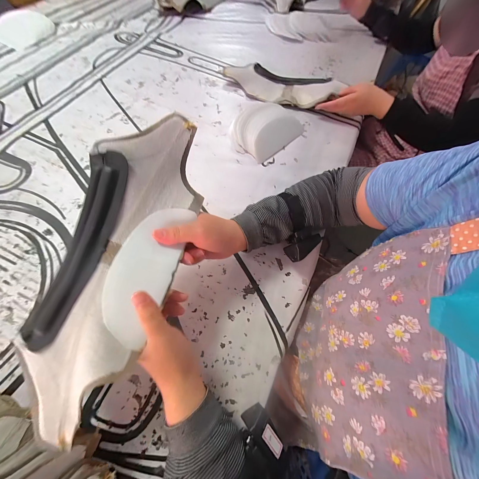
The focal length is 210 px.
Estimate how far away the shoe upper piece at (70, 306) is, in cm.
24.2
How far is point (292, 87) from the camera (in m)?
0.562
